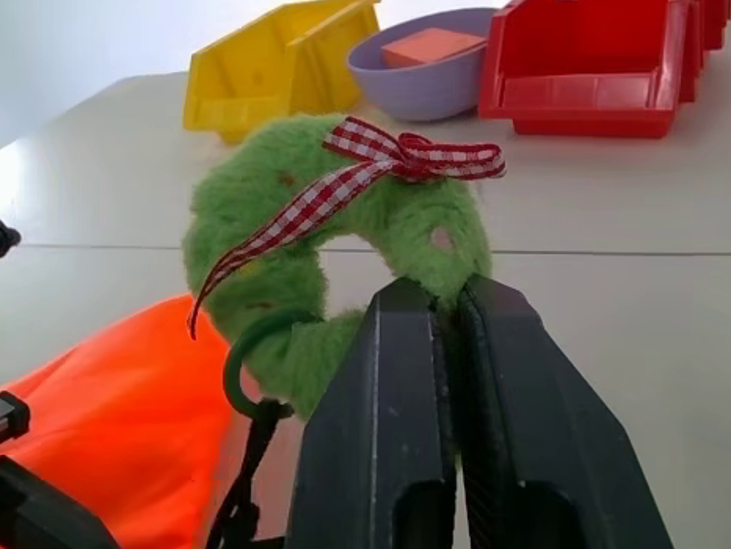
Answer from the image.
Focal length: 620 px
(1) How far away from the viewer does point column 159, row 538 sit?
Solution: 0.216 m
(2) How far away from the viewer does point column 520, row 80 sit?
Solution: 0.389 m
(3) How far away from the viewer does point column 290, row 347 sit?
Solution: 0.108 m
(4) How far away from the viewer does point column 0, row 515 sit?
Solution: 0.164 m
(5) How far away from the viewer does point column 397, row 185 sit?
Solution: 0.107 m
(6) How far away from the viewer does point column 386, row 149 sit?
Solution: 0.106 m
